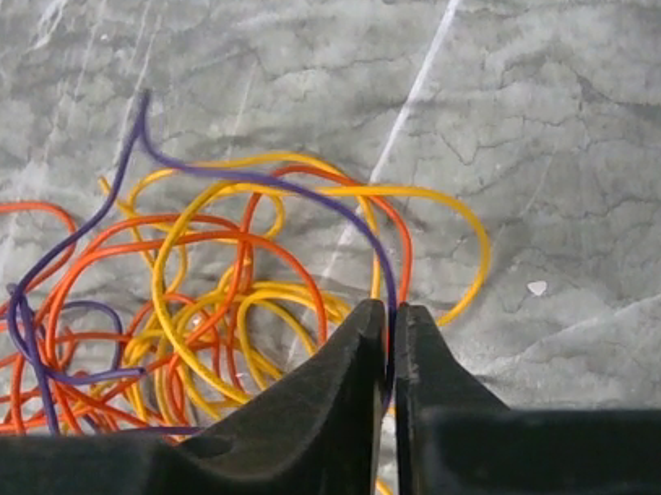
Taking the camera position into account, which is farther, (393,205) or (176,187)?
(176,187)

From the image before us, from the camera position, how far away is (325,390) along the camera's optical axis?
0.095 meters

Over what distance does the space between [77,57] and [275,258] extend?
84 mm

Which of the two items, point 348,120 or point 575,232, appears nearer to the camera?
point 575,232

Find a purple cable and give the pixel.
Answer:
(143, 116)

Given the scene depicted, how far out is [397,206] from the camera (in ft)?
0.580

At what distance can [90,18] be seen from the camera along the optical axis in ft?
0.680

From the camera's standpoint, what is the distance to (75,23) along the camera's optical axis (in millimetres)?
210

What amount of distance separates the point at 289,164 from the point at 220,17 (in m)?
0.043

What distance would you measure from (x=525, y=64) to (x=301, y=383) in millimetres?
96

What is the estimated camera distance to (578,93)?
151 millimetres

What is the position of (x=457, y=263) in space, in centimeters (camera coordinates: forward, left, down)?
(17.2, -3.2, 0.4)

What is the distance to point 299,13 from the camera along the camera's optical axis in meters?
0.178

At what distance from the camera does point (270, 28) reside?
182 millimetres

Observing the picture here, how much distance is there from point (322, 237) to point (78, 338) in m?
0.092

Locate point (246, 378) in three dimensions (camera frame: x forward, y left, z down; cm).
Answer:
(20.6, 2.3, 3.7)

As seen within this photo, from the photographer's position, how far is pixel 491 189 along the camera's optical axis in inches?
6.49

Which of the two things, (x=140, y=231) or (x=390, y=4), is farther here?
(x=140, y=231)
